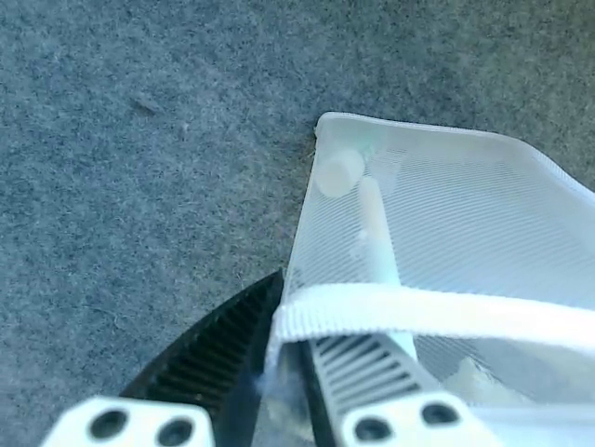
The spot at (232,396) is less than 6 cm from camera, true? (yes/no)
No.
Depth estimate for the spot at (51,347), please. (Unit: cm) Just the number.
26.4
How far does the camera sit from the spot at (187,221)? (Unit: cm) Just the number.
27.3
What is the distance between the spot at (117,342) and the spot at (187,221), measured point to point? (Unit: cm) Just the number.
8.8
